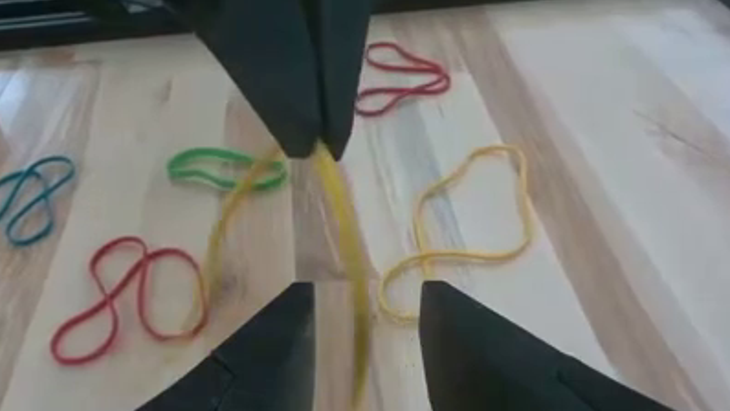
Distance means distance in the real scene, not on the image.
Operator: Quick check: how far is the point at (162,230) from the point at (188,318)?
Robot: approx 6.5 cm
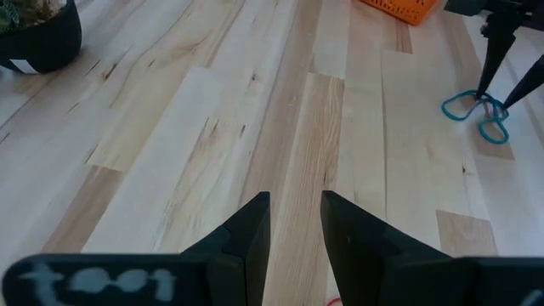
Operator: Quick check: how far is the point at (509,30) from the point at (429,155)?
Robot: approx 14.3 cm
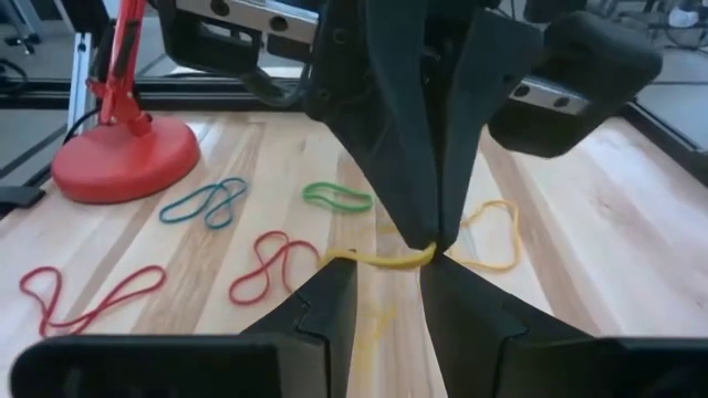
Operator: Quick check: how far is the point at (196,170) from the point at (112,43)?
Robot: approx 16.0 cm
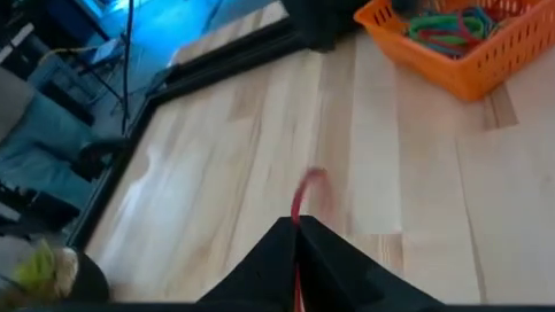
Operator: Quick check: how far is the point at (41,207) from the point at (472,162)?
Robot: approx 240.0 cm
